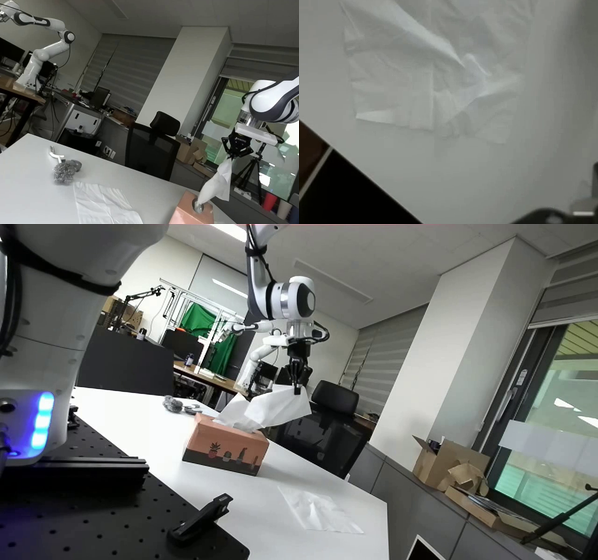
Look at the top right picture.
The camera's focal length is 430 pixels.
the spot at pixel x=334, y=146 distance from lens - 649 millimetres.
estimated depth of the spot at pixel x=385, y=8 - 495 millimetres.
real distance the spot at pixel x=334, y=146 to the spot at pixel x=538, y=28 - 344 millimetres.
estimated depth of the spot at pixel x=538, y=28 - 463 millimetres.
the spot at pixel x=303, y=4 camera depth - 517 millimetres.
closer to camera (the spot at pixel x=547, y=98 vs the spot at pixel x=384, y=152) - The spot at pixel x=547, y=98.
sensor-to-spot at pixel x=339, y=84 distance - 576 millimetres.
